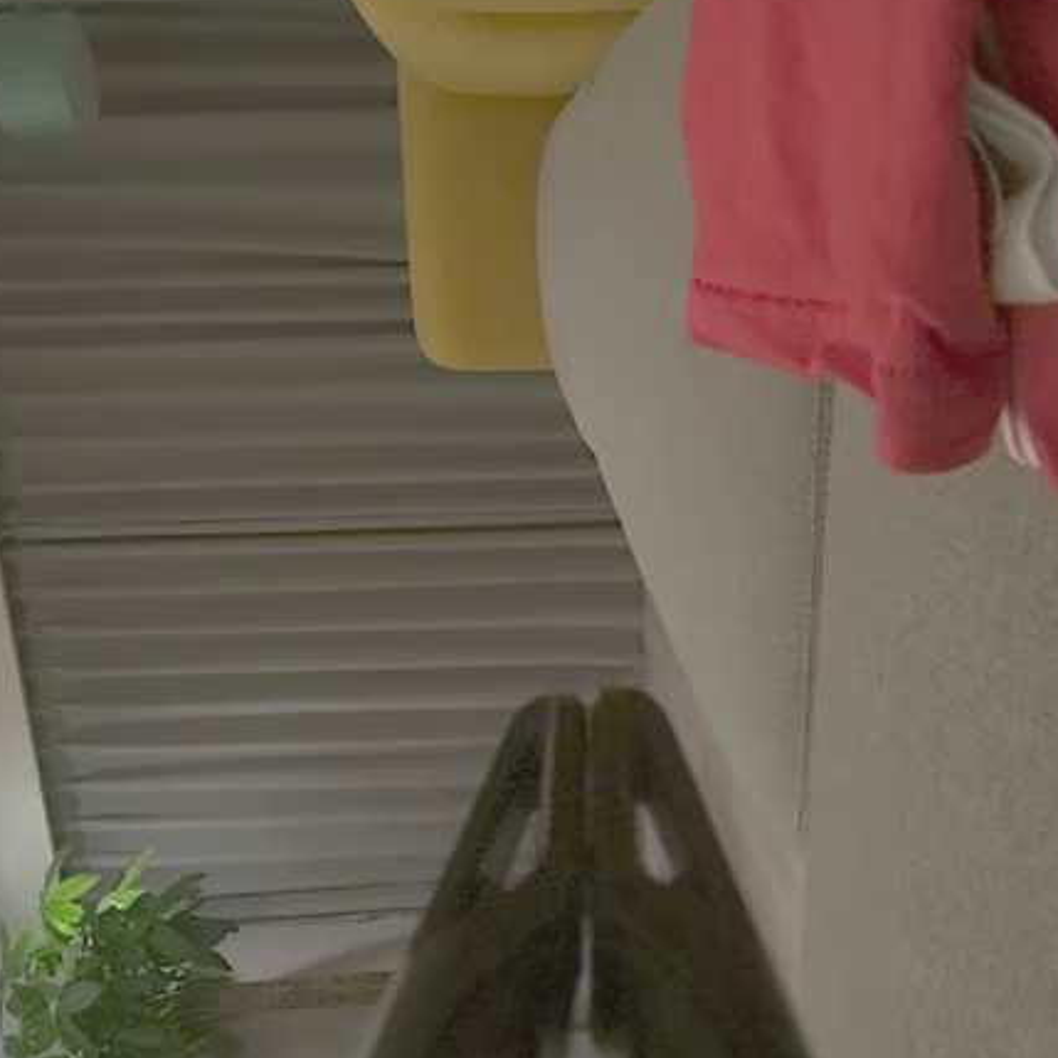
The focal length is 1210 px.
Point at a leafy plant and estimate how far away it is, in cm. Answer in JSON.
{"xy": [119, 970], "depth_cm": 341.8}
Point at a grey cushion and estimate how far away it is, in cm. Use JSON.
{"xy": [701, 427], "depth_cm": 71.8}
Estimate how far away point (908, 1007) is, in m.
0.316
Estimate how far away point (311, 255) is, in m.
3.609
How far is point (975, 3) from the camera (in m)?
0.162
